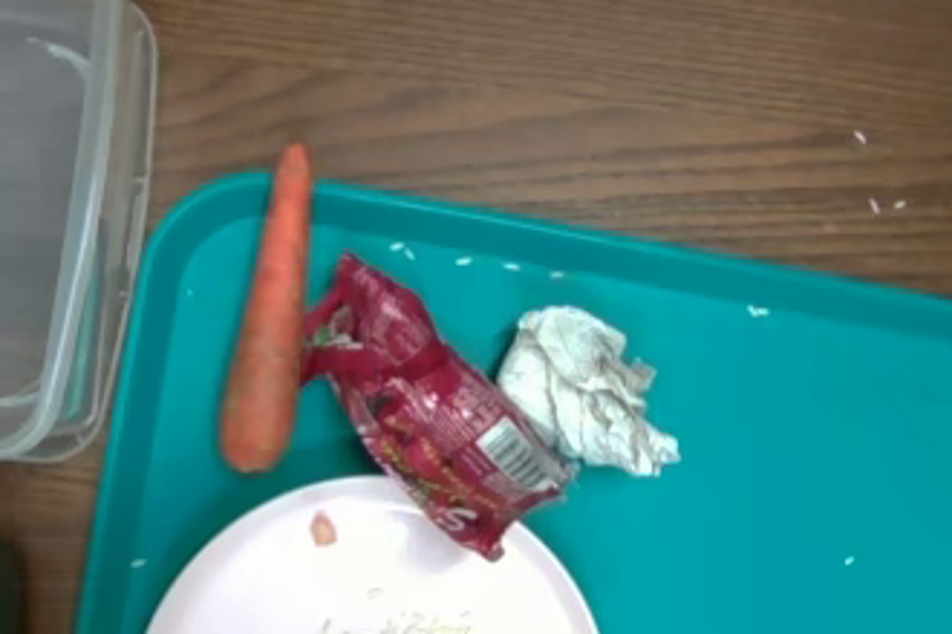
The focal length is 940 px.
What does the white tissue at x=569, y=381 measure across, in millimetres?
44 mm
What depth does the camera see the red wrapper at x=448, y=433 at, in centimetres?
37.5 cm
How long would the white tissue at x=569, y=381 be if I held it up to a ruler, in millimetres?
78 mm
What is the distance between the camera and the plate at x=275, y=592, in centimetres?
37.5 cm
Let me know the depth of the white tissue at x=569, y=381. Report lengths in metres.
0.364 m
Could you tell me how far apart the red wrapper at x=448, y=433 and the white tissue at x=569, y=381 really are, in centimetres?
5.3 cm
